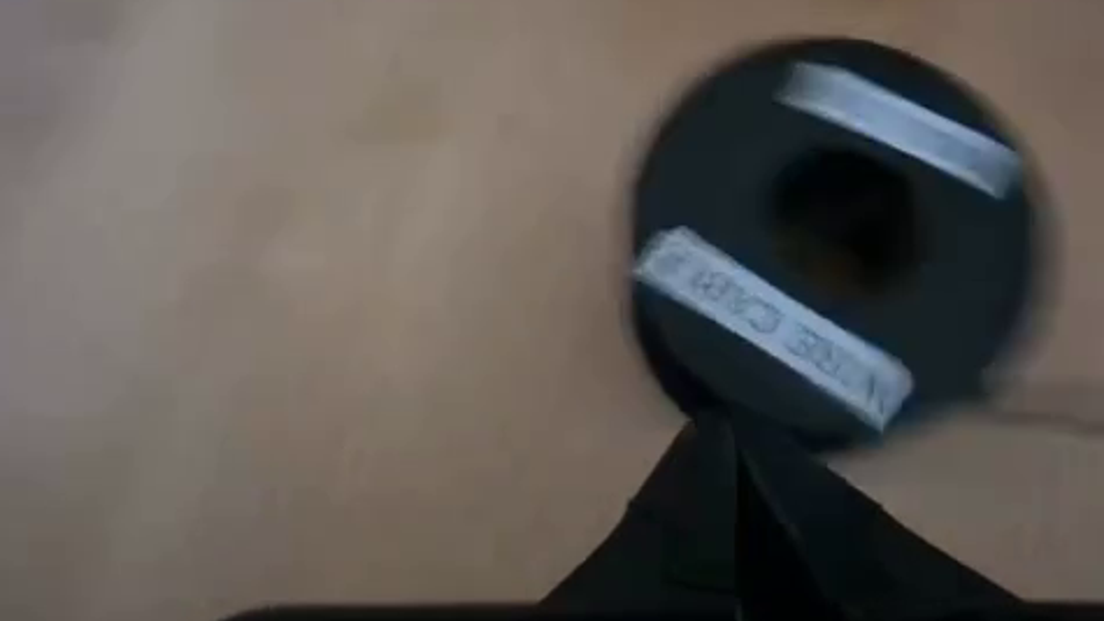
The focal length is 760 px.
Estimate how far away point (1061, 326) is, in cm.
15.1
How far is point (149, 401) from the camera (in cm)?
14.2
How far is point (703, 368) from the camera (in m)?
0.115
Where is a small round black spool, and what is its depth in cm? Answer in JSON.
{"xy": [884, 240], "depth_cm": 12.6}
